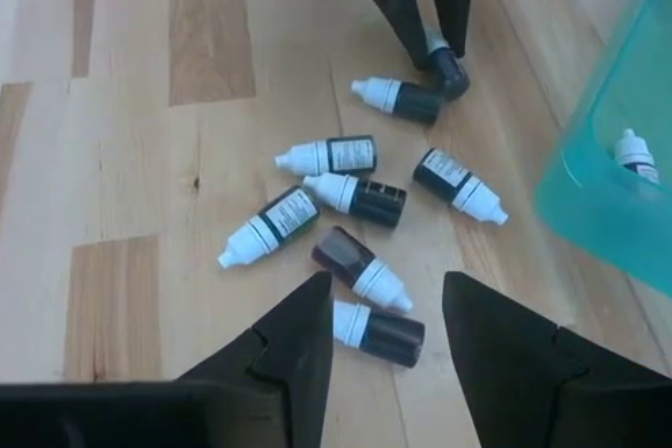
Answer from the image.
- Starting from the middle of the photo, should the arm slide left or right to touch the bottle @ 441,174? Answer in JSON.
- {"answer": "right"}
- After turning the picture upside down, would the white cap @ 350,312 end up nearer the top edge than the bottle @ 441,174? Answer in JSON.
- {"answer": "yes"}
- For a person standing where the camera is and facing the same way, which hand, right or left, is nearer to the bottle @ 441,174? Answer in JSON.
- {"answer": "right"}
